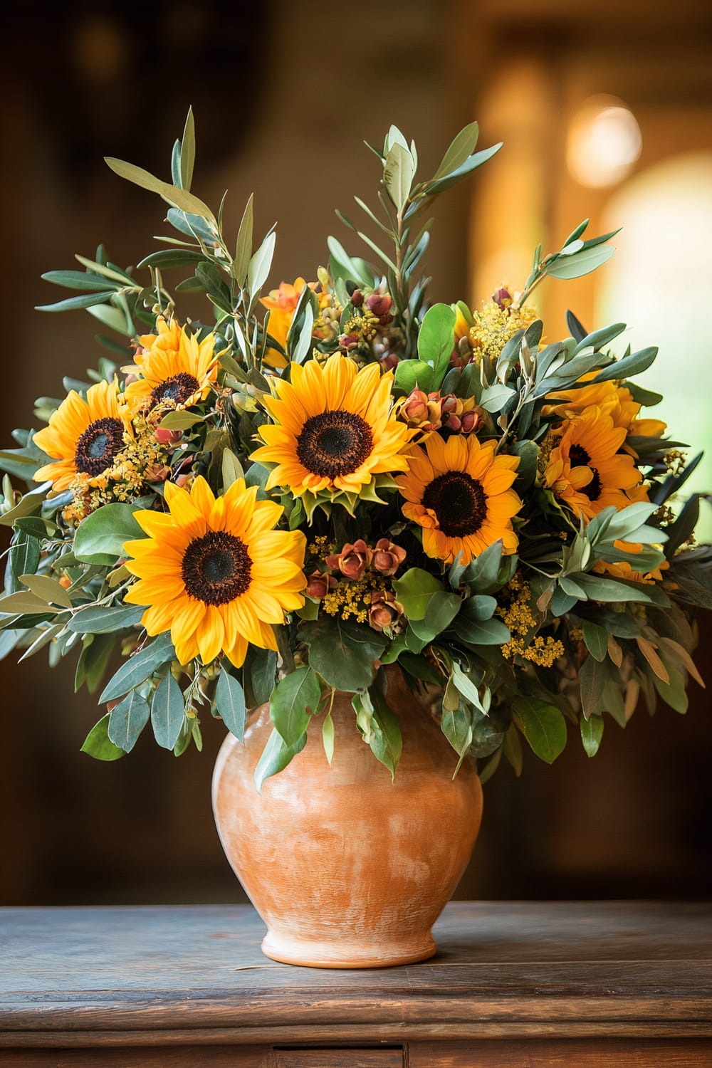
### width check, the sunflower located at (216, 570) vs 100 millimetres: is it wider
Yes.

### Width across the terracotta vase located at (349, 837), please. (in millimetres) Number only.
212

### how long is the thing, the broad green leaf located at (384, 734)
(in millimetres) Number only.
70

